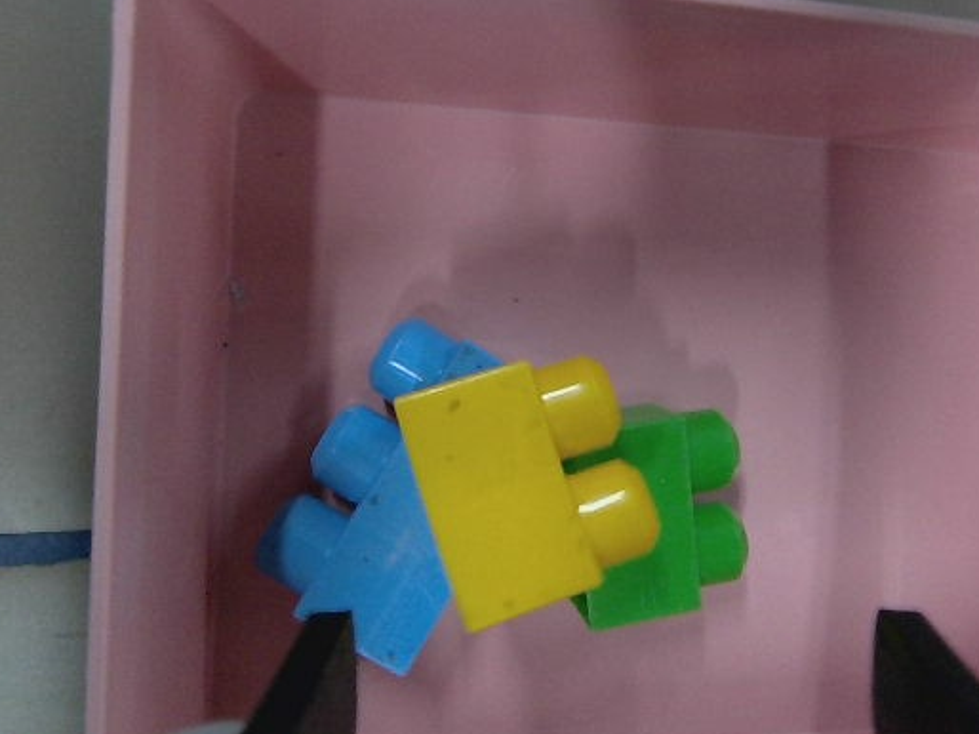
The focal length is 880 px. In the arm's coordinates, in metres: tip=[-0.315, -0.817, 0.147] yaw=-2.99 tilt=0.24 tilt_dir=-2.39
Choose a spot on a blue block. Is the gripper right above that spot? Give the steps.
Blue block: pixel (368, 561)
Spot straight below the gripper: (544, 527)
Gap right in the picture ≈ -0.047 m
Gap up in the picture ≈ -0.014 m
Picture right, in the arm's axes = (cos(yaw), sin(yaw)) = (cos(-2.99), sin(-2.99)) = (-0.989, -0.151)
Picture up, in the arm's axes = (-sin(yaw), cos(yaw)) = (0.151, -0.989)
Move = gap right * picture right + gap up * picture up = -0.047 * (-0.989, -0.151) + (-0.014) * (0.151, -0.989) = (0.044, 0.021) m
Goal = tip + move = (-0.315, -0.817) + (0.044, 0.021) = (-0.271, -0.796) m
Distance to move = sqrt(0.044^2 + 0.021^2) = 0.049 m
Lined up (within 0.02 m)? 0.049 >= 0.02, so no
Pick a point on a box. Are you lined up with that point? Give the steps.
Box: pixel (856, 229)
Spot straight below the gripper: (544, 527)
Gap right in the picture ≈ 0.132 m
Gap up in the picture ≈ 0.089 m
Picture right, in the arm's axes = (cos(yaw), sin(yaw)) = (cos(-2.99), sin(-2.99)) = (-0.989, -0.151)
Picture up, in the arm's axes = (-sin(yaw), cos(yaw)) = (0.151, -0.989)
Move = gap right * picture right + gap up * picture up = 0.132 * (-0.989, -0.151) + 0.089 * (0.151, -0.989) = (-0.117, -0.108) m
Goal = tip + move = (-0.315, -0.817) + (-0.117, -0.108) = (-0.432, -0.925) m
Distance to move = sqrt((-0.117)^2 + (-0.108)^2) = 0.159 m
Lined up (within 0.02 m)? 0.159 >= 0.02, so no
